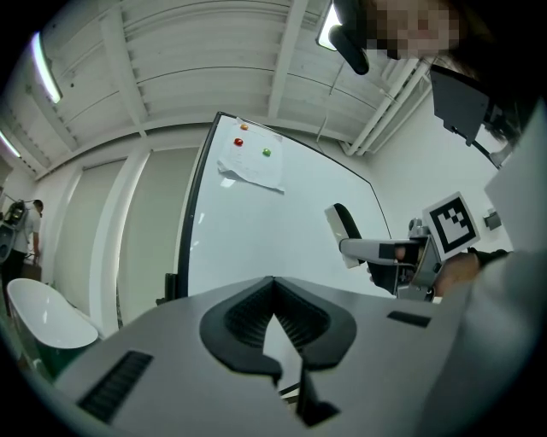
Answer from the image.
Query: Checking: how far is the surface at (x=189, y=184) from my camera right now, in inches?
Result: 38.9 in
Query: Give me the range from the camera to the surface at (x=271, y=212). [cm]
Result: 34.1 cm
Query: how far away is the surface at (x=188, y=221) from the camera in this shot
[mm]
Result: 234 mm
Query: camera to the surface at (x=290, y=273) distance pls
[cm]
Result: 29.9 cm
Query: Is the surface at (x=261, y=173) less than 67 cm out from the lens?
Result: Yes
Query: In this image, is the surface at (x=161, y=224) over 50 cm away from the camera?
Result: Yes
